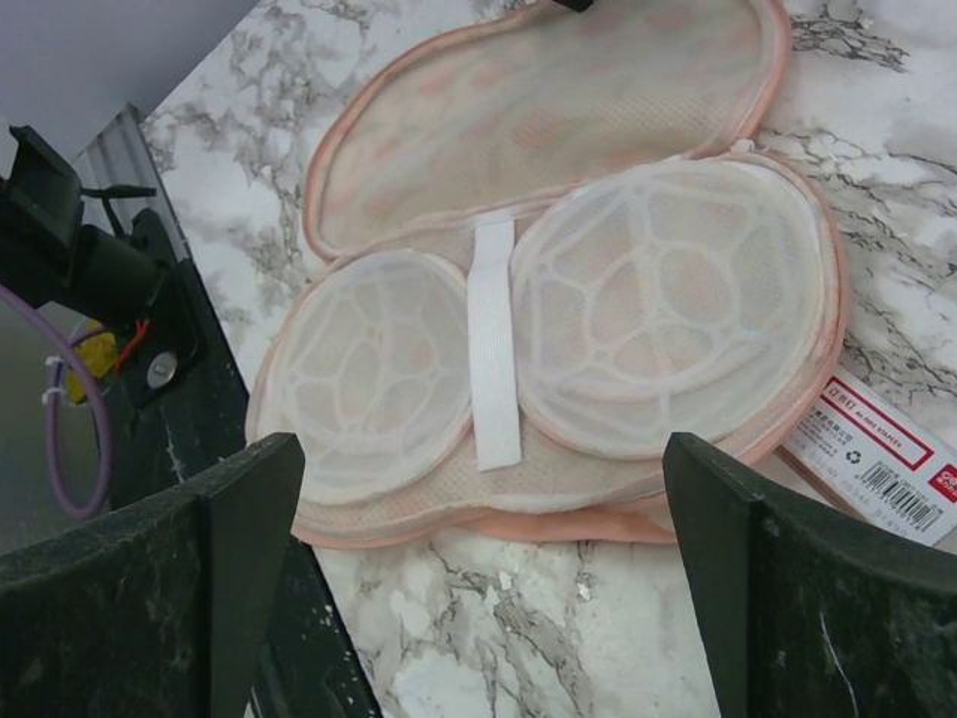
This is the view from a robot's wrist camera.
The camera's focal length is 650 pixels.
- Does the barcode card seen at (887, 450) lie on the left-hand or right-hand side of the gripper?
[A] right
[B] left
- [A]
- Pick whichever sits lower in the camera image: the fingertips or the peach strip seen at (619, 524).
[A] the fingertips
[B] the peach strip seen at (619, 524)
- [B]
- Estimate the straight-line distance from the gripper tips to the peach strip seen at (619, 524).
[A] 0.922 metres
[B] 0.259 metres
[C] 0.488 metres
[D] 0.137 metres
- [D]
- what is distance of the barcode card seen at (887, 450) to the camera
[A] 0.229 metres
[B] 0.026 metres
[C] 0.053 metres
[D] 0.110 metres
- [A]
